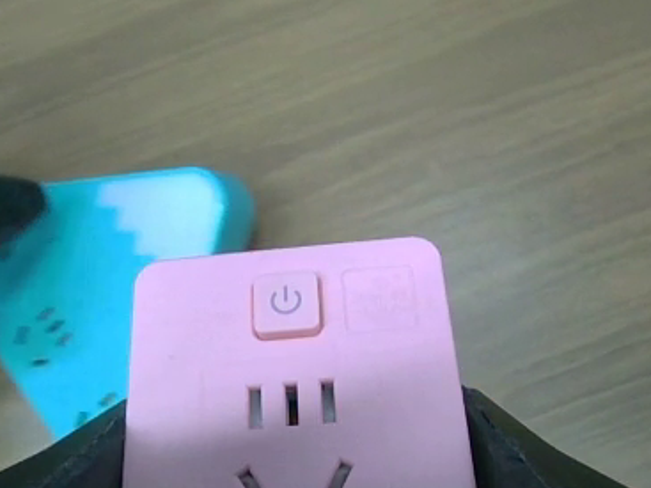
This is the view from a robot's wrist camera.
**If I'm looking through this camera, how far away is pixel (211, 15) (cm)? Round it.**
33

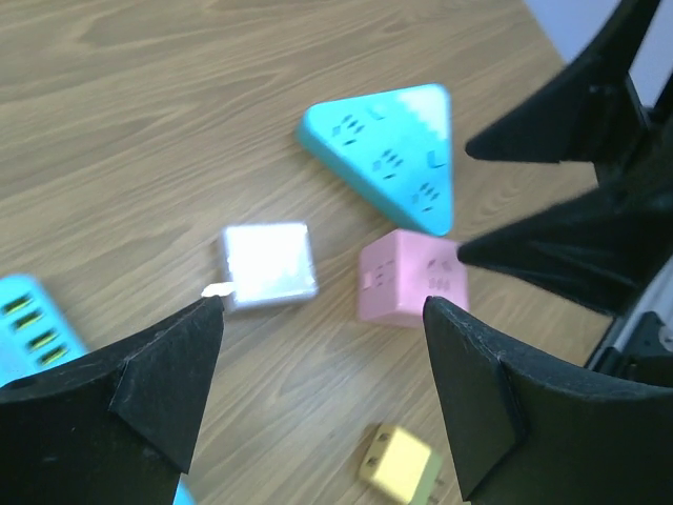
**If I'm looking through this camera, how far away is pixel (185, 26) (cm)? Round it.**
32

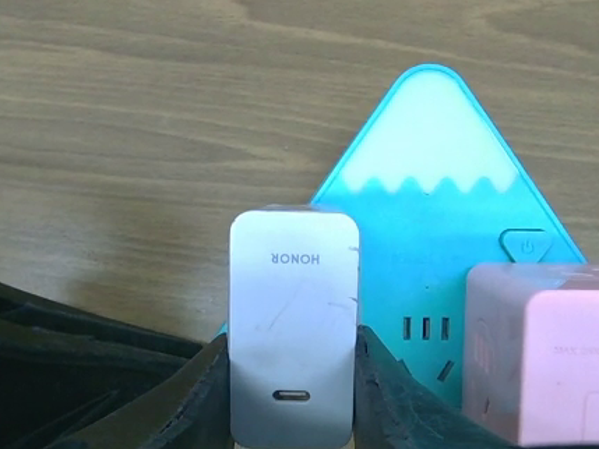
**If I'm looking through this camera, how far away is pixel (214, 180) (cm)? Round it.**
23

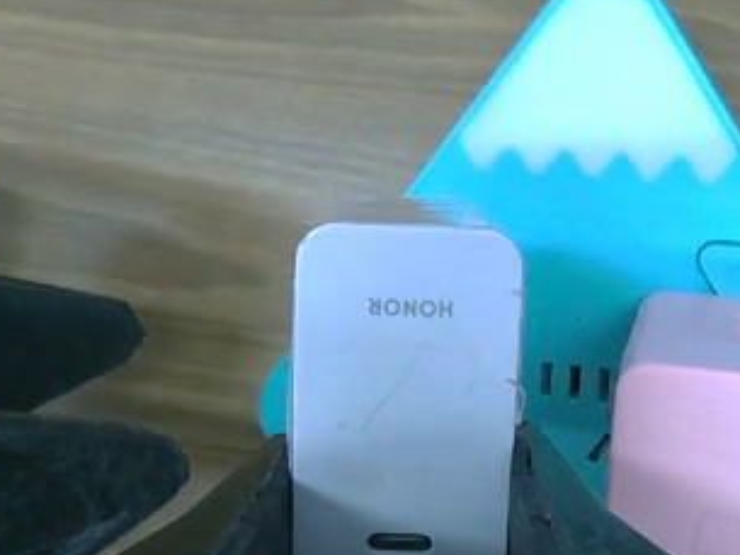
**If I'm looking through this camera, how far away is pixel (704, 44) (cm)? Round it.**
24

